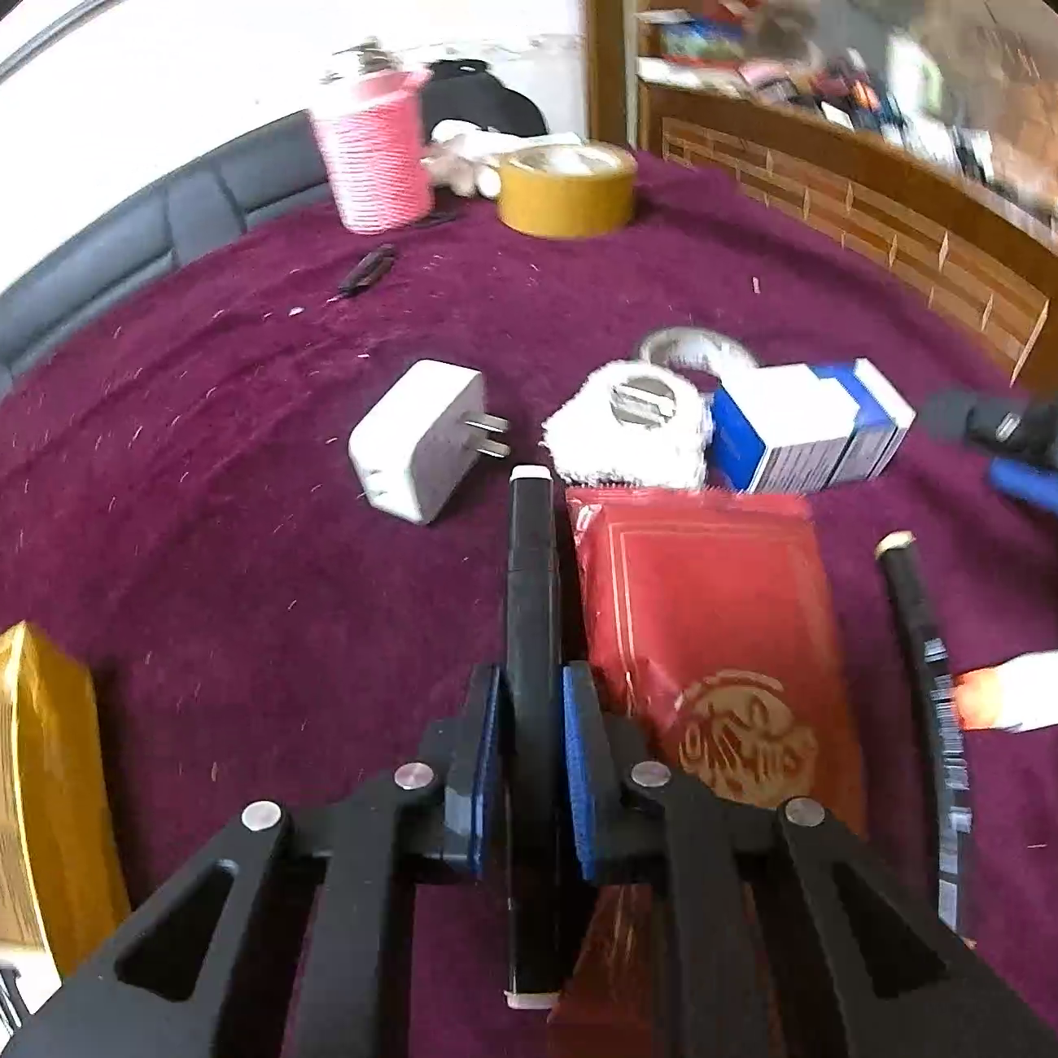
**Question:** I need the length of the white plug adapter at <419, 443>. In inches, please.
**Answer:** About 2.4 in

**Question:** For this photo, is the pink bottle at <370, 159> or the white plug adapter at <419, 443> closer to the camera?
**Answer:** The white plug adapter

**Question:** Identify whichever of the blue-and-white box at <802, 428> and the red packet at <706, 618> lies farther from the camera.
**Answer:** The blue-and-white box

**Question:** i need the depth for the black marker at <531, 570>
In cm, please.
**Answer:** About 13.3 cm

